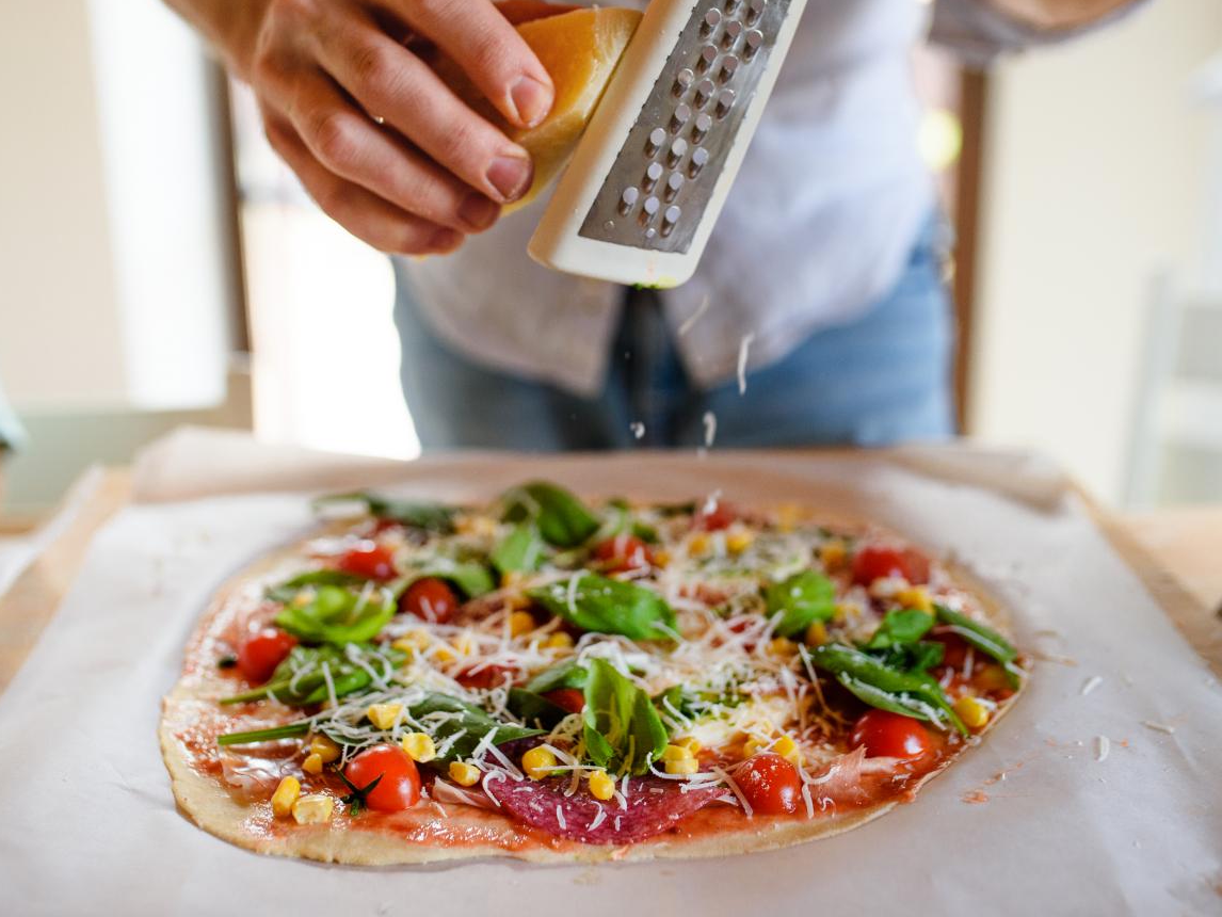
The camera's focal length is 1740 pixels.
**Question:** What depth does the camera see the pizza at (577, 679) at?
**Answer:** about 67.8cm

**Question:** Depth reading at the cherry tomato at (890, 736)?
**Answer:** about 65.9cm

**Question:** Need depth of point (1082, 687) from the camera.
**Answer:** about 70.0cm

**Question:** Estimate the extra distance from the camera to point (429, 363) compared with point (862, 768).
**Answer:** about 36.9cm

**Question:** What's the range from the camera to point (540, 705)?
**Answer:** about 67.5cm

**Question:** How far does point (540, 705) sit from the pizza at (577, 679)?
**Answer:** about 1.7cm

